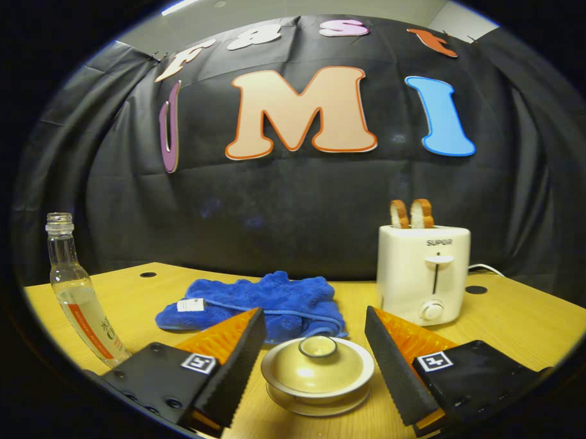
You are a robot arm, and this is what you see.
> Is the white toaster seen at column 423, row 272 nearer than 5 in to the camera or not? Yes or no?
No.
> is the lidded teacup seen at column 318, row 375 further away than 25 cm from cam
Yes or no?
No.
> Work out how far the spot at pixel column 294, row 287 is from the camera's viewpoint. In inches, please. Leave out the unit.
12.1
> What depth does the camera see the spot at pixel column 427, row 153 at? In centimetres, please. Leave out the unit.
39.5
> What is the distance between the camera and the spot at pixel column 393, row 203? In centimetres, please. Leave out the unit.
33.3
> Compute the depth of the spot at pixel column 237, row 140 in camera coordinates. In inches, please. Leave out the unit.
19.0
